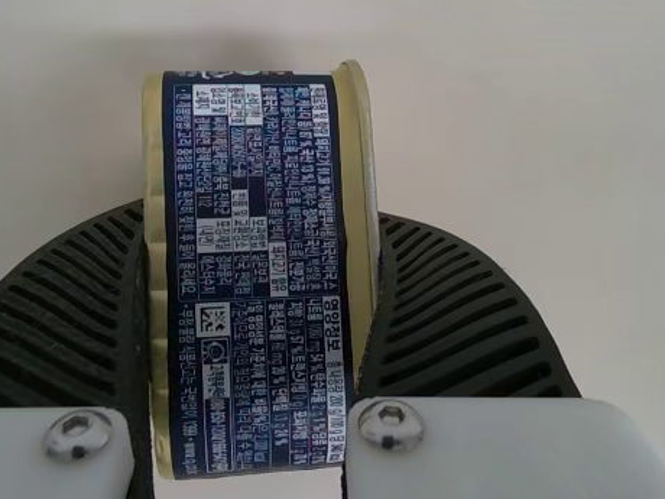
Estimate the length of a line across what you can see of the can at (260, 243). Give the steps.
Real size ~ 7.8 cm
Edges: (255, 74), (269, 470)
Size in the image = sqrt((269 - 255)**2 + (470 - 74)**2) = 396 px
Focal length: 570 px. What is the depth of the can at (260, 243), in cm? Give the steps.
Distance from the camera = focal length * real size / size in the image = 570 * 7.8 / 396 = 11.2 cm
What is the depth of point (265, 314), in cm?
11.0
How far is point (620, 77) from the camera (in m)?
0.220
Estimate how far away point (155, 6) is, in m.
0.175
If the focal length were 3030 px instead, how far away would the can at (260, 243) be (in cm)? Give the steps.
Distance from the camera = focal length * real size / size in the image = 3030 * 7.8 / 396 = 59.7 cm
